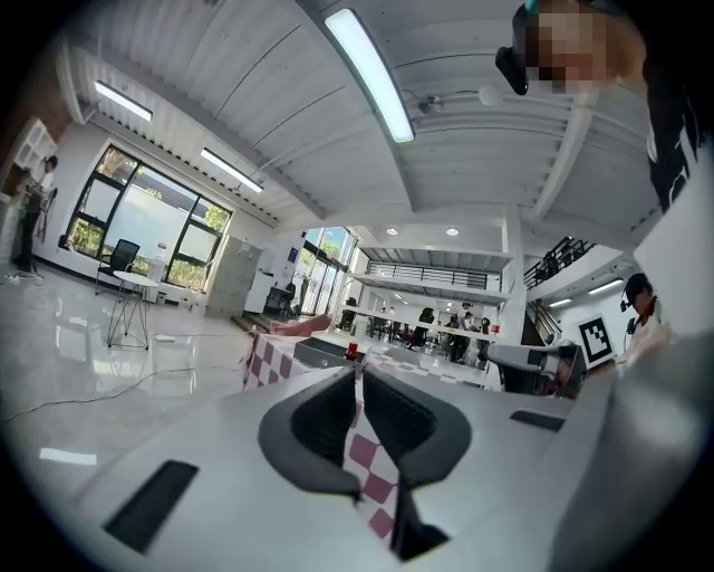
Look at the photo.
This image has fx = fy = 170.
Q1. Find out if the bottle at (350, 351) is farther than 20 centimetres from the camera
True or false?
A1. true

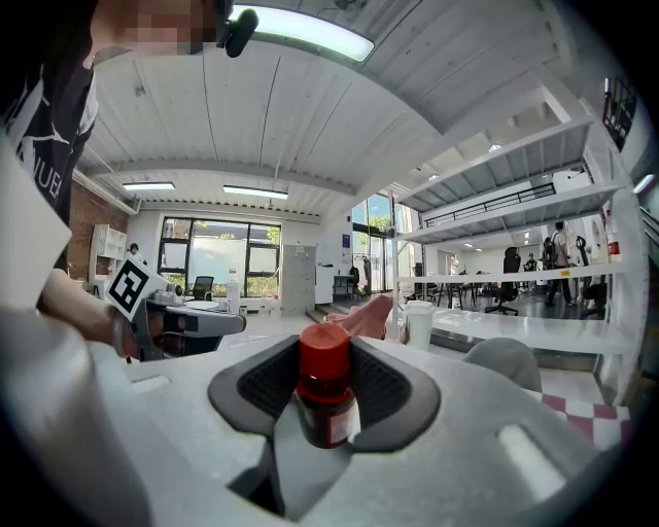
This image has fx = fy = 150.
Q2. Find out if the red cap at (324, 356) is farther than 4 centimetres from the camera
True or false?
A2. true

